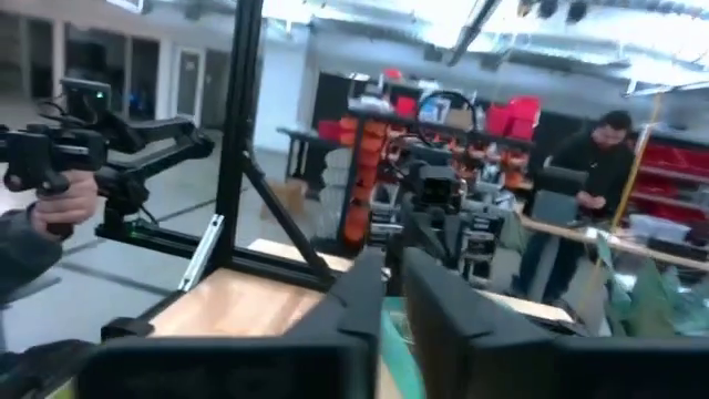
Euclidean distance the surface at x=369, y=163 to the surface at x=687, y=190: 10.7 feet
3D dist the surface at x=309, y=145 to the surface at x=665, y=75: 12.7 feet
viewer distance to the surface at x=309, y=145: 12.1 feet
